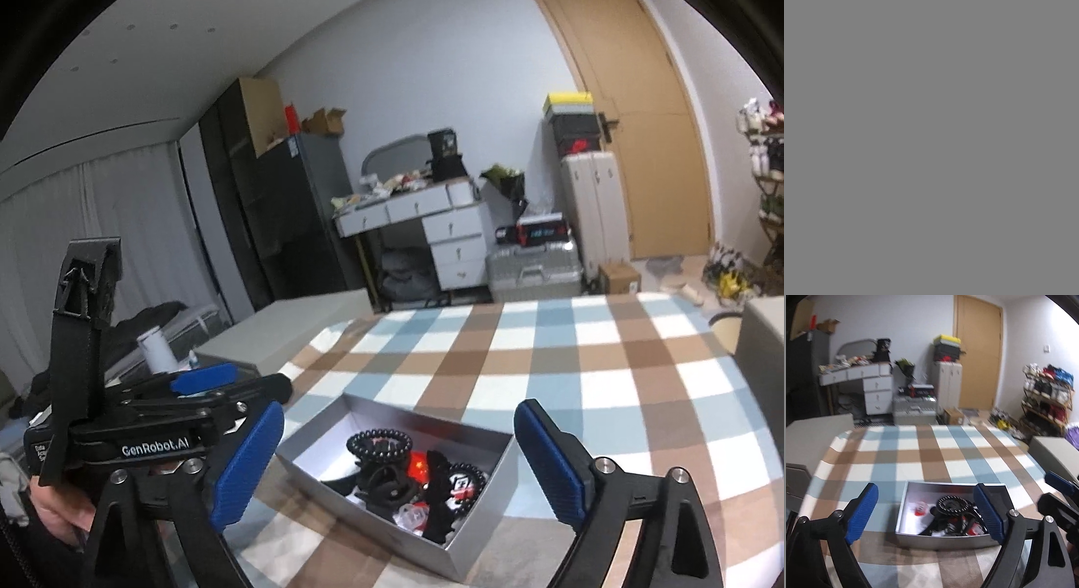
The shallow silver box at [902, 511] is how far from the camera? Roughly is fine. 0.2 m
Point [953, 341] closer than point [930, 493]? Nope
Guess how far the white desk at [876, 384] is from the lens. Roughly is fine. 1.4 m
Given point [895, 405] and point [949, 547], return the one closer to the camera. Point [949, 547]
